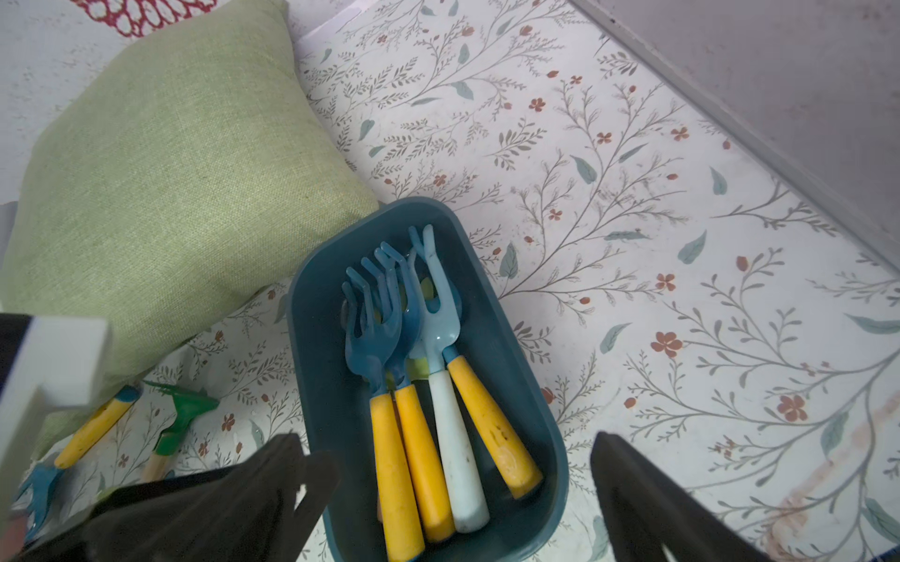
Aligning the TCP with the dark teal storage box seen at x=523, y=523 requires a shift to the right.
In camera coordinates, the dark teal storage box has a depth of 19.9 cm.
In my own camera frame, to point at the dark teal storage box I have to go down.
